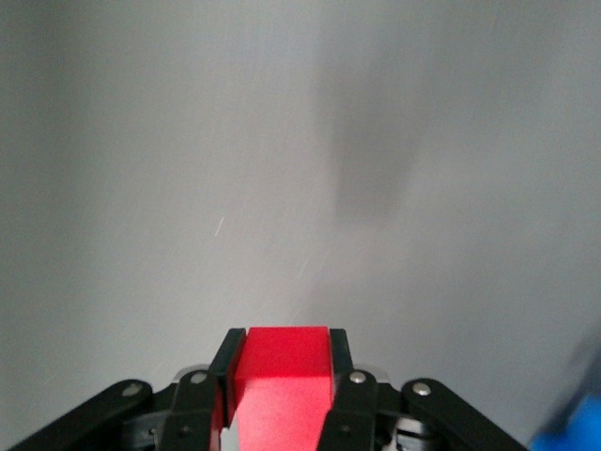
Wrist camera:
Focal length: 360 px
Locate a red cube and estimate the distance from the camera (centimeters). Answer in JSON. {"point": [282, 376], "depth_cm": 12.3}
From where this photo was taken, how far away is pixel x=12, y=257? I need it in centimeters. Answer in JSON. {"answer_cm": 29.5}
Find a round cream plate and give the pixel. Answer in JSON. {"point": null}
Straight-line distance, pixel x=65, y=179 to pixel x=135, y=61? I need it in centimeters. Answer in JSON. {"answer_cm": 10.5}
